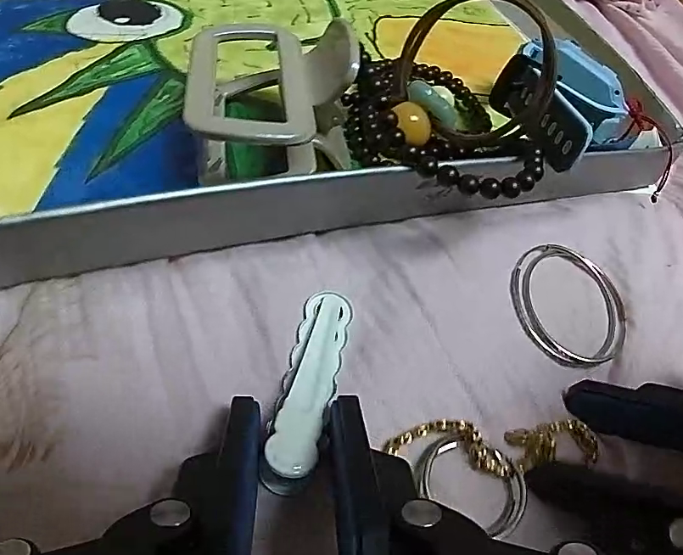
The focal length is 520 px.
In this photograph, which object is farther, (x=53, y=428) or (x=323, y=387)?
(x=323, y=387)

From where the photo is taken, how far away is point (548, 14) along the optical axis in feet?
0.907

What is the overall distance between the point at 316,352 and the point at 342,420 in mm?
26

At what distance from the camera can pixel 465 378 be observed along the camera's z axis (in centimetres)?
14.1

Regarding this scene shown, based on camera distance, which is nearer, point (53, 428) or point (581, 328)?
point (53, 428)

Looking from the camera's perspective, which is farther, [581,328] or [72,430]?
[581,328]

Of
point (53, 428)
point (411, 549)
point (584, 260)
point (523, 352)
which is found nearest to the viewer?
point (411, 549)

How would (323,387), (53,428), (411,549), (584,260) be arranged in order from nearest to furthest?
(411,549) < (53,428) < (323,387) < (584,260)

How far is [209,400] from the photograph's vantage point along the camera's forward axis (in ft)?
0.386

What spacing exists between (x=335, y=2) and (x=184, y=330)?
0.676ft

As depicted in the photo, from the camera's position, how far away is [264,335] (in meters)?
0.133

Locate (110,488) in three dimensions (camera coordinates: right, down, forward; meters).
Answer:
(-0.049, 0.046, 0.097)

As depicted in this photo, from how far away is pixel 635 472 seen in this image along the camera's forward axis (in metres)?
0.136

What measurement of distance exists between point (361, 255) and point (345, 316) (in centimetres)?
2.3

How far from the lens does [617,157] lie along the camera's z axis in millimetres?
180

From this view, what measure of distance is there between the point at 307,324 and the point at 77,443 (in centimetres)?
6.6

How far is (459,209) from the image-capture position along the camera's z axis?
0.173 m

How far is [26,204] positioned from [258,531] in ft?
0.373

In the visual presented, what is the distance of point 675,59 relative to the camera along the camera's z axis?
346mm

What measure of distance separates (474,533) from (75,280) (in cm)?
11.2

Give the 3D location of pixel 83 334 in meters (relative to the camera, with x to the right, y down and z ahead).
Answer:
(-0.064, 0.014, 0.117)

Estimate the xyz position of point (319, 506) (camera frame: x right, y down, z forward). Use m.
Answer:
(-0.004, 0.051, 0.109)

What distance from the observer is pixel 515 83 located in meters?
0.168
